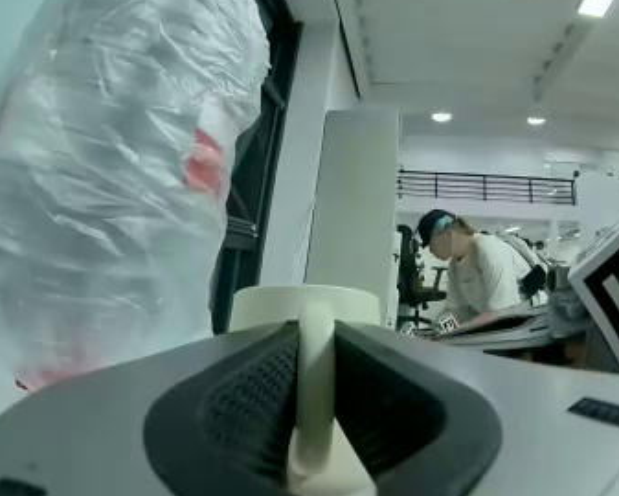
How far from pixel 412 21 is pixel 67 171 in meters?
2.531

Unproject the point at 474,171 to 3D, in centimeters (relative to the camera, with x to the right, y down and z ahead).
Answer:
(410.6, -171.9, 606.3)

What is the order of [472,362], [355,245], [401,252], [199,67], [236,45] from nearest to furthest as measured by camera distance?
[472,362]
[199,67]
[236,45]
[355,245]
[401,252]

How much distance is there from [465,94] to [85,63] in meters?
3.248

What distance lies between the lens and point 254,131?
1.498 m

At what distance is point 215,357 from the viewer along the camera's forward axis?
8.4 cm

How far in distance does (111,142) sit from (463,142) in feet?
25.016

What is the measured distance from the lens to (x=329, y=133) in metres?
1.473

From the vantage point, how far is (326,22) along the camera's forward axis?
1533mm

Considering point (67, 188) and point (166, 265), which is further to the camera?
point (166, 265)

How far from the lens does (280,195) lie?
1.507m

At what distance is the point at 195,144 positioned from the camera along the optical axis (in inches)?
8.53

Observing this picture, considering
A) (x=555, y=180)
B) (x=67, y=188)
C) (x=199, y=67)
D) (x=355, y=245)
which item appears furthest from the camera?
(x=555, y=180)

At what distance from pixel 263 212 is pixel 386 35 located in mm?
1913

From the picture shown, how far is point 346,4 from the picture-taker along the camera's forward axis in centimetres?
149.8

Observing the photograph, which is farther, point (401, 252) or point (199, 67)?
point (401, 252)

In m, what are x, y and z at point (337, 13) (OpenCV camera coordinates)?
(0.203, -1.615, 1.481)

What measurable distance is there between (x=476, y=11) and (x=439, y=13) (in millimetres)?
294

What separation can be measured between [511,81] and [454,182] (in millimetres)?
4492

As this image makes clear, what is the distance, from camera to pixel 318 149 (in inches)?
58.26

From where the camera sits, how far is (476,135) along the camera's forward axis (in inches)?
221.61

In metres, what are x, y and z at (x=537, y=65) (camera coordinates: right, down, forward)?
(2.192, -1.581, 1.784)

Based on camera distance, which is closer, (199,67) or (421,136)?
(199,67)
